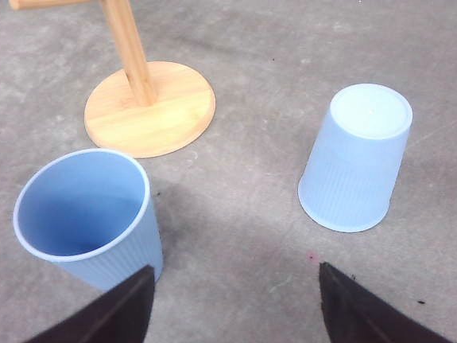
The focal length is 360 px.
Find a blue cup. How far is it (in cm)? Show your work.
Pixel: (346, 182)
Edges: (332, 228), (380, 85)
Span in the image = √((380 - 332)² + (228 - 85)²) = 151 px
True span ≈ 12.5 cm
Distance from the camera = focal length · true span / span in the image = 360 · 12.5 / 151 = 29.8 cm
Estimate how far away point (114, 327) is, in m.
0.09
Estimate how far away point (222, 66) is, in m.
0.47
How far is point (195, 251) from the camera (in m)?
0.32
